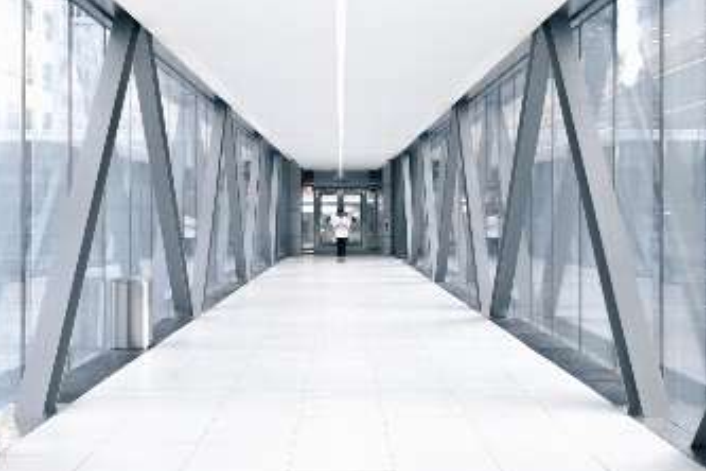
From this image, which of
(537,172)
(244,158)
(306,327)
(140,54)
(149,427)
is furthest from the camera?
(244,158)

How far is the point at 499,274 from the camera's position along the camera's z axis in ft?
45.6

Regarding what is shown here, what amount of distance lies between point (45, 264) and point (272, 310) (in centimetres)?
519

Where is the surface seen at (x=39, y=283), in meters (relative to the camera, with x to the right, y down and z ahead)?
(-3.88, 0.59, 10.97)

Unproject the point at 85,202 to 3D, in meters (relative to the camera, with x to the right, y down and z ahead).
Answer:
(-2.55, -0.31, 8.46)

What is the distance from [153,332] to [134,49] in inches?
179

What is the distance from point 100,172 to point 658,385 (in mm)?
5497

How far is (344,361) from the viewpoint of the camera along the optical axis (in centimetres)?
1030

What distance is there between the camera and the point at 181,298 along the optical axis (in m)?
14.5

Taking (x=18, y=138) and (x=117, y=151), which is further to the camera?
(x=117, y=151)

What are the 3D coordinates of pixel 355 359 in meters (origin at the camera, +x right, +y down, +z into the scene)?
(0.02, 1.45, 10.45)

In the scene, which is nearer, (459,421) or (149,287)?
(459,421)

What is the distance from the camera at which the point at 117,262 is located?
14.1 metres

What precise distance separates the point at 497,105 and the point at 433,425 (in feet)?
44.6

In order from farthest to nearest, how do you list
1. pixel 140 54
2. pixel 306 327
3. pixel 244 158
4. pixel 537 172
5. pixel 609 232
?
pixel 244 158 > pixel 537 172 > pixel 306 327 > pixel 140 54 > pixel 609 232

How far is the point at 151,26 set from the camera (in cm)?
990

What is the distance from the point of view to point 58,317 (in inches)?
317

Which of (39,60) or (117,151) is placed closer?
(39,60)

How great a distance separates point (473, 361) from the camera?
1033 cm

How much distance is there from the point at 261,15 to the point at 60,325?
3.57m

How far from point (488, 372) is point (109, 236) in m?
6.41

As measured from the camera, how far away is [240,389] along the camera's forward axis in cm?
862

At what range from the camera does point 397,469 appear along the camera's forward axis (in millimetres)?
5880
